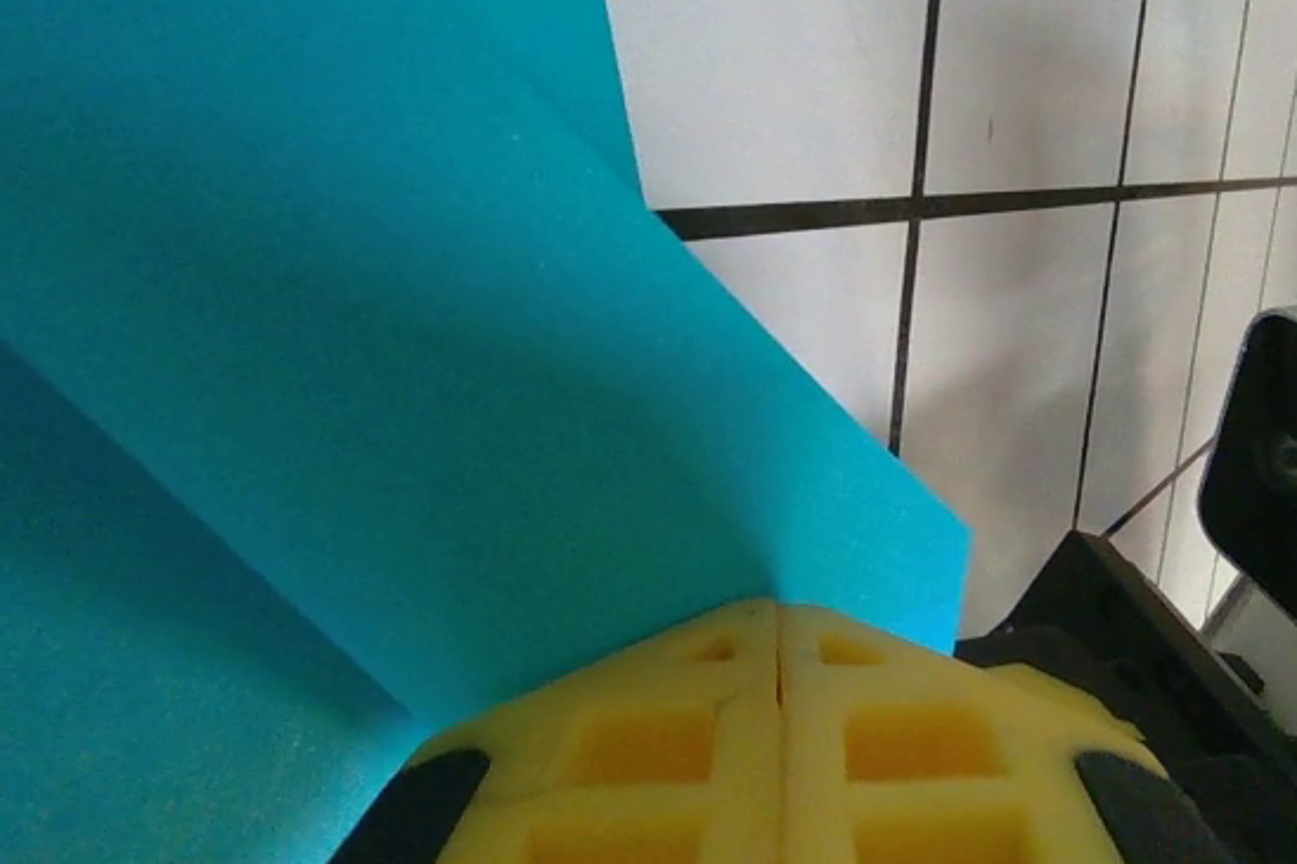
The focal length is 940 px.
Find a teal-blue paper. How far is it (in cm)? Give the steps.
Position in the image: (318, 259)
Edge pixels: (188, 505), (552, 113)
Size in pixels = sqrt((552 - 188)^2 + (505 - 113)^2) = 535 px
Physical size ≈ 3.9 cm
Distance from the camera = focal length * physical size / size in pixels = 940 * 3.9 / 535 = 6.9 cm
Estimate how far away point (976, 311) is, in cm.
17.9
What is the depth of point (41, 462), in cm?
6.4
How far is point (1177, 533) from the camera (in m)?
0.350
